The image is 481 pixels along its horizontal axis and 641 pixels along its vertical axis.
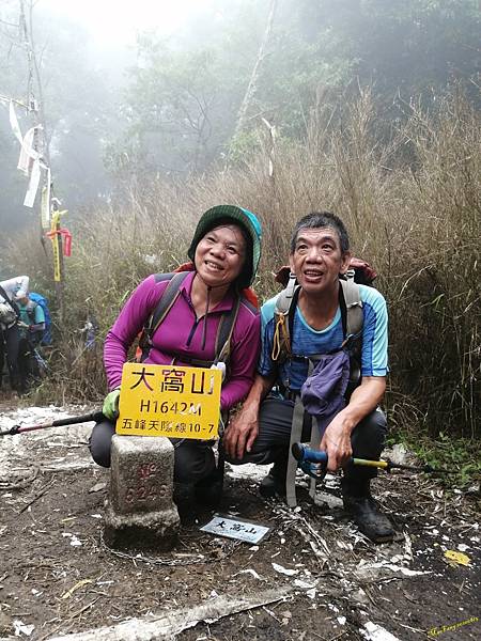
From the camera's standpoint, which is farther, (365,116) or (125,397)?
(365,116)

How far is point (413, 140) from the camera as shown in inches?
138

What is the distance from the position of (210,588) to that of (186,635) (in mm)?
233

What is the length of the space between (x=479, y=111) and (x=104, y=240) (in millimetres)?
4140

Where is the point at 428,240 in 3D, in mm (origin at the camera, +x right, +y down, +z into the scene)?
(1108, -470, 3082)

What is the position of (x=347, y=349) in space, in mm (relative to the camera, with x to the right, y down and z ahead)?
(454, 124, 2207)

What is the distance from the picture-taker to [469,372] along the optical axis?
2781 millimetres

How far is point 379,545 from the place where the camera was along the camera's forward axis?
207 cm

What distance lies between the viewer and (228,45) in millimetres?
17578

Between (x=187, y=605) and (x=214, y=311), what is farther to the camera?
(x=214, y=311)

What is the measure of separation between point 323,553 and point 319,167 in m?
3.22

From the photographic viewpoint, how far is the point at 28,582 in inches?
68.4

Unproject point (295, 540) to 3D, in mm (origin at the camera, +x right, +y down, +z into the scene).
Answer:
(219, 876, 2080)

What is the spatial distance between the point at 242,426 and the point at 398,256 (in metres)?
1.63

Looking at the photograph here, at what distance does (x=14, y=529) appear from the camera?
6.92ft

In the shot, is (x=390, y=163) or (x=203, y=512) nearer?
(x=203, y=512)

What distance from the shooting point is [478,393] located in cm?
285

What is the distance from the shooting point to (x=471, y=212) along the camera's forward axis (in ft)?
9.42

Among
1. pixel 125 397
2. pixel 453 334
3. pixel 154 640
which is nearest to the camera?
pixel 154 640

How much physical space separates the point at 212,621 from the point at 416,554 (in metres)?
0.89

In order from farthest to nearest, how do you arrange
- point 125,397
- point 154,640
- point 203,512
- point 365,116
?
point 365,116 → point 203,512 → point 125,397 → point 154,640

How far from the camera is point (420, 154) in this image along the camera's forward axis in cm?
354

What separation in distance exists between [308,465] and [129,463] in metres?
0.73
